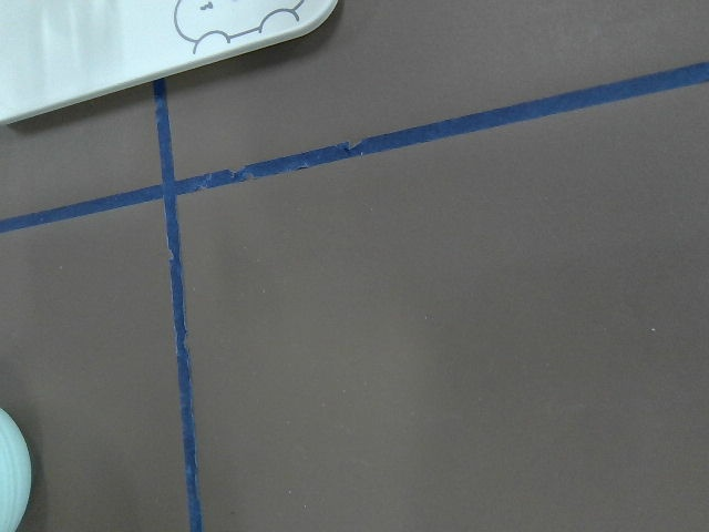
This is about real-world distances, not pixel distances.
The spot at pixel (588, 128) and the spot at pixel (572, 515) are 0.203 metres apart.
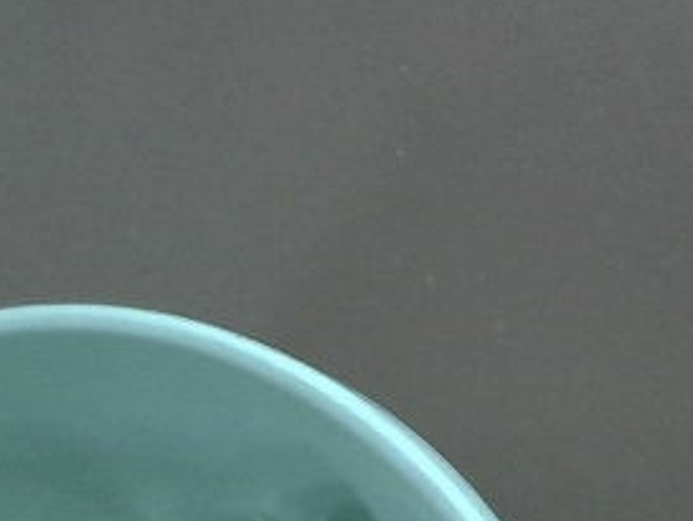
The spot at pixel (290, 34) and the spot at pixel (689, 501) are 0.112 metres apart.
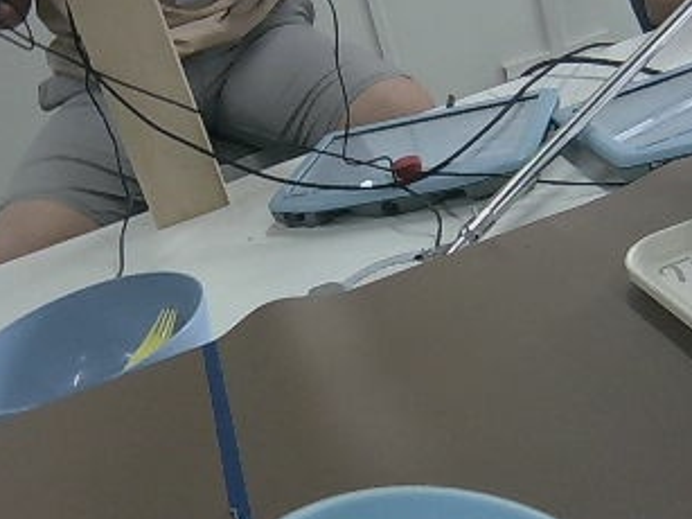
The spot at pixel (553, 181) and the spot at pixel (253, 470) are 0.587 metres apart.
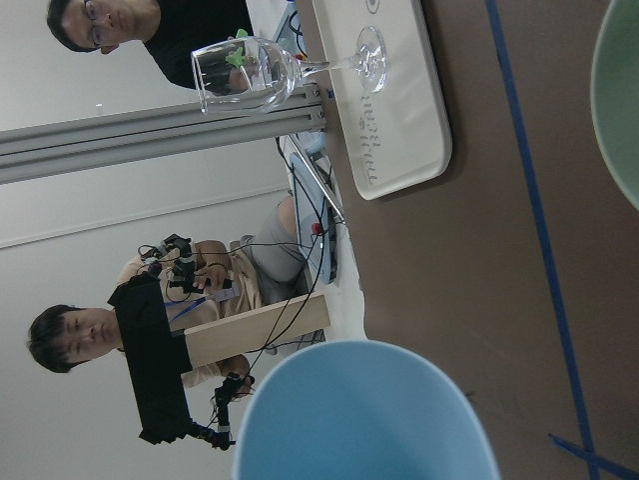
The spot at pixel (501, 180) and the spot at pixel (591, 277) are 0.103 metres apart.
